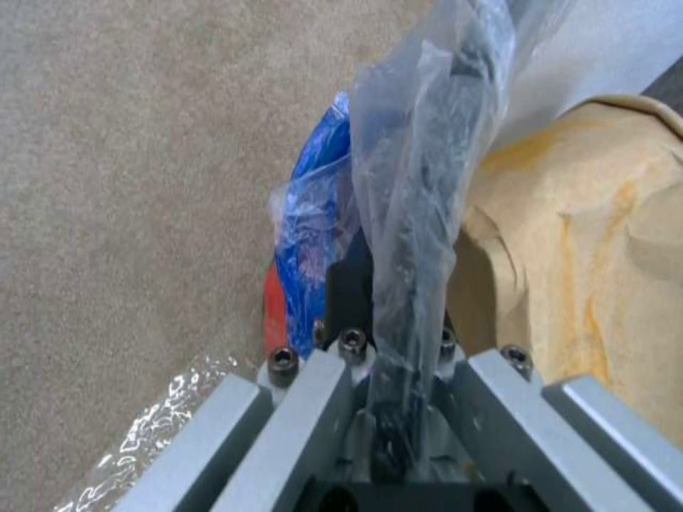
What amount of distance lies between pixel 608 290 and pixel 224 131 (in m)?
0.394

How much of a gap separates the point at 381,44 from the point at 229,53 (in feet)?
0.869

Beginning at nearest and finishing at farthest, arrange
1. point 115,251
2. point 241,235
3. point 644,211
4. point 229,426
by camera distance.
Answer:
1. point 229,426
2. point 644,211
3. point 115,251
4. point 241,235

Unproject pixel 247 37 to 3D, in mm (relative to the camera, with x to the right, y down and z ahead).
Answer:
(-127, -221, 466)

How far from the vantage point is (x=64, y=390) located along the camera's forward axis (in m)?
0.283

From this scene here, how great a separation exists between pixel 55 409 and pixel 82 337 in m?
0.046

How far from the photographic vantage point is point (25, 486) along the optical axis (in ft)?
0.847

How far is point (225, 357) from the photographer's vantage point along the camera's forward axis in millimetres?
341

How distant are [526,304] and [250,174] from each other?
357mm

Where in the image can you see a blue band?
[314,207]

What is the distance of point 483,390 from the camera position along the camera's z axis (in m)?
0.076

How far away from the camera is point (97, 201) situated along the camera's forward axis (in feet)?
1.089

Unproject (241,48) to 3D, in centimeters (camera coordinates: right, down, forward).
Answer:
(-13.2, -20.6, 45.6)

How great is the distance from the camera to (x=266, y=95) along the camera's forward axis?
0.452 metres

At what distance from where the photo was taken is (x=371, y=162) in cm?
10.8

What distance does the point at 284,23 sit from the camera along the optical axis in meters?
0.502

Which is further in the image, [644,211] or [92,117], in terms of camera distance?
[92,117]

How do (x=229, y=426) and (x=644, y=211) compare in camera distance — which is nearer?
(x=229, y=426)
